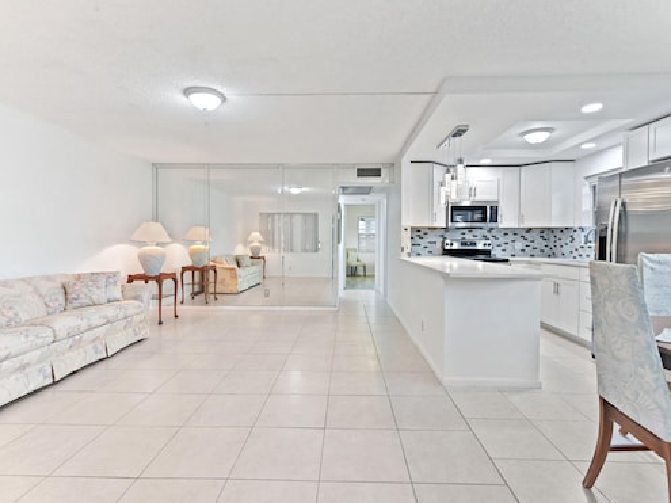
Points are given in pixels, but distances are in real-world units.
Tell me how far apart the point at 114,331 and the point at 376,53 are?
356cm

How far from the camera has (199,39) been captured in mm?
2171

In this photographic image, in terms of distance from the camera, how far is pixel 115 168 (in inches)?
193

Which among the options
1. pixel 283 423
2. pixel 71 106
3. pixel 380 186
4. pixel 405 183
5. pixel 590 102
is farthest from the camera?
pixel 380 186

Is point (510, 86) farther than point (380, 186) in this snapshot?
No

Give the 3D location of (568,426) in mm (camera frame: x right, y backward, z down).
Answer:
(1506, -2211, 1128)

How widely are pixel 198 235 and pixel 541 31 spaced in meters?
5.43

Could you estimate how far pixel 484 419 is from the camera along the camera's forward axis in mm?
2286

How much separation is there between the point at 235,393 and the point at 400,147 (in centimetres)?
373

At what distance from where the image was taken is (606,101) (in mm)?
2756

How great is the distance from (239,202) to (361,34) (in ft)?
14.8

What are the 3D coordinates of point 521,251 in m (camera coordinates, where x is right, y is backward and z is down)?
(2.97, -5.42, -0.01)

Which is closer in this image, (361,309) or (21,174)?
(21,174)

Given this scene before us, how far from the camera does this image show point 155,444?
1.99 metres

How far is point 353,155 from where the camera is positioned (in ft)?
17.2

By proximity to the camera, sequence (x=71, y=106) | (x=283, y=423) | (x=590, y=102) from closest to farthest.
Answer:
(x=283, y=423)
(x=590, y=102)
(x=71, y=106)

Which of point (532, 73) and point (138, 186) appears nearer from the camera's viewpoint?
point (532, 73)

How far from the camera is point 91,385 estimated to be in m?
2.79

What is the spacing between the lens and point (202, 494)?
1.60 m

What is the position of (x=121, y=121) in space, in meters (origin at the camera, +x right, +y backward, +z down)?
(-2.38, -3.73, -1.45)

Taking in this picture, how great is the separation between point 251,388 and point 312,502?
1309 mm

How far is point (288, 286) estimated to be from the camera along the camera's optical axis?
6332 mm

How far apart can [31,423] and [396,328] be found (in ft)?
11.9
